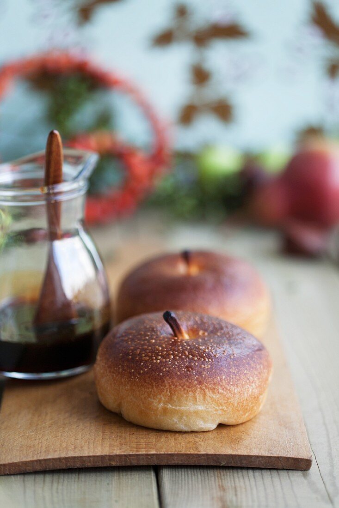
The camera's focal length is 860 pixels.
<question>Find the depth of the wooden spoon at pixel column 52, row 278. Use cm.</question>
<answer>56.6 centimeters</answer>
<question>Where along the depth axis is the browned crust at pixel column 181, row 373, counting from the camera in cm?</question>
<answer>51.7 centimeters</answer>
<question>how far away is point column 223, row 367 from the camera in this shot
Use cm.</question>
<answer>52.1 centimeters</answer>
